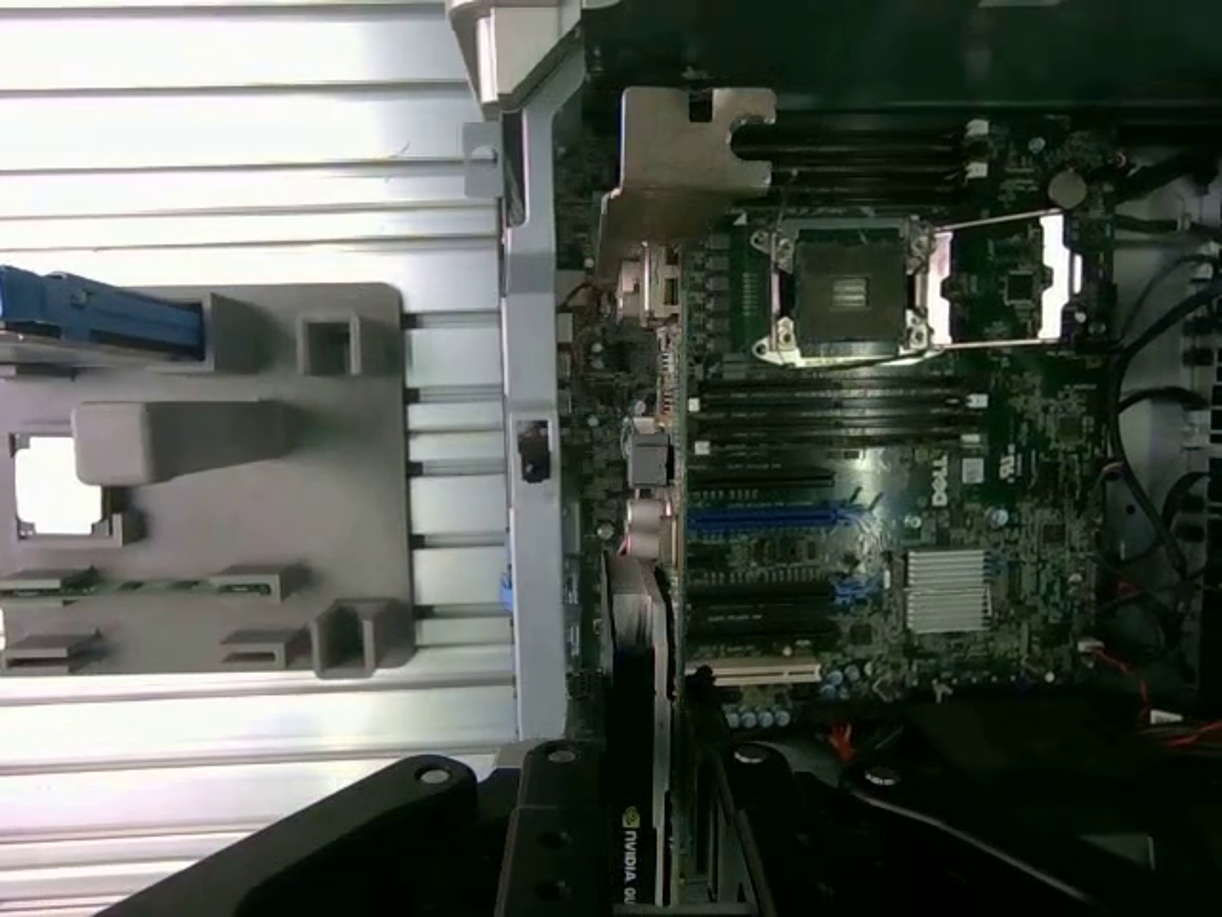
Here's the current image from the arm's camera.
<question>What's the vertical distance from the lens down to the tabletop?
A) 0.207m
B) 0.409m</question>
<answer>B) 0.409m</answer>
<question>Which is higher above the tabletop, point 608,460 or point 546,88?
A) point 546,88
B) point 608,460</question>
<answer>A) point 546,88</answer>
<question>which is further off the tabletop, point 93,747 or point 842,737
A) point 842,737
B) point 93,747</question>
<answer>A) point 842,737</answer>
